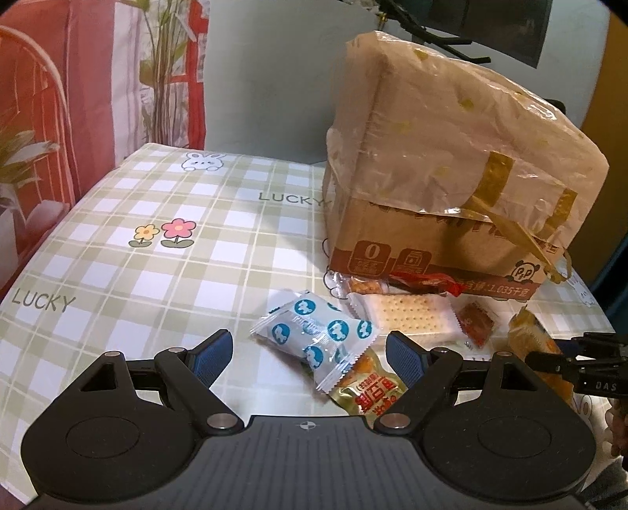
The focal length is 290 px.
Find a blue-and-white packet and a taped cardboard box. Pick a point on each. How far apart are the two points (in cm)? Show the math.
Blue-and-white packet: at (308, 328), depth ≈ 20.8 cm
Taped cardboard box: at (454, 172), depth ≈ 20.5 cm
Offset across the image ≈ 16.7 cm
Depth offset = 20.8 − 20.5 = 0.3 cm
Straight-line distance = √(offset across the image² + depth offset²) = √(16.7² + 0.3²) = 16.7 cm
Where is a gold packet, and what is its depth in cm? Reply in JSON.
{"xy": [367, 390], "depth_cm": 20.0}
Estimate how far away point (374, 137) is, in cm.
19.5
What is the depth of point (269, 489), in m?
0.040
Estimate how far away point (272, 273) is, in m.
0.286
